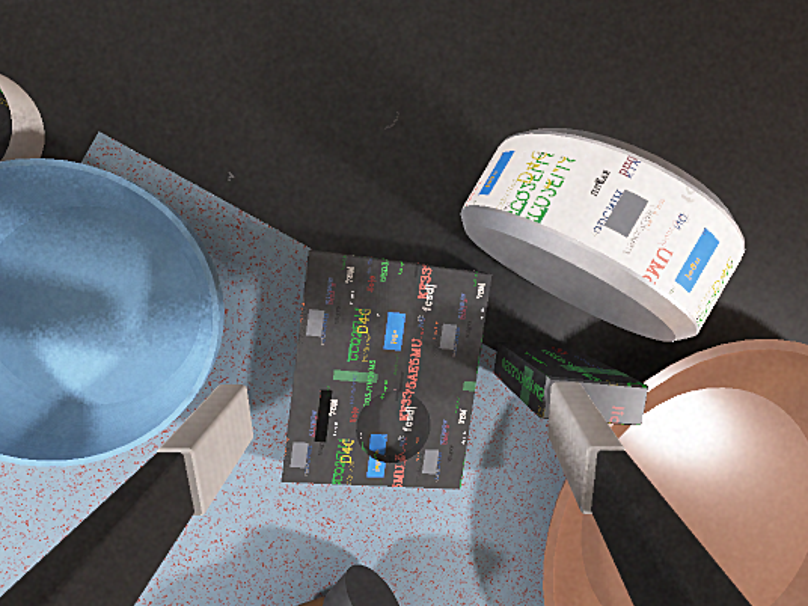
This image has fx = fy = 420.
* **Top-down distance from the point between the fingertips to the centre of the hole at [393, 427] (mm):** 22 mm
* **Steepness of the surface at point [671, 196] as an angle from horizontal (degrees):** 9°
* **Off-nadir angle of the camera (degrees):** 10°
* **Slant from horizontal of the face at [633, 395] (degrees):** 1°
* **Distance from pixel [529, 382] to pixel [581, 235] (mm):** 66 mm
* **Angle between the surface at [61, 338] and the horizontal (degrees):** 0°
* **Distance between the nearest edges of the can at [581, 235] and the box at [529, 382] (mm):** 16 mm
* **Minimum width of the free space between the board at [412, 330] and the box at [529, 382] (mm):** 12 mm
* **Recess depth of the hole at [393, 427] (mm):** 6 mm
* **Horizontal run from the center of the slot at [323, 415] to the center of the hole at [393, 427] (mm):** 28 mm
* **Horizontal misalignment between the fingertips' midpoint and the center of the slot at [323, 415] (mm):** 30 mm
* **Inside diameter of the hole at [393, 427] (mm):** 30 mm
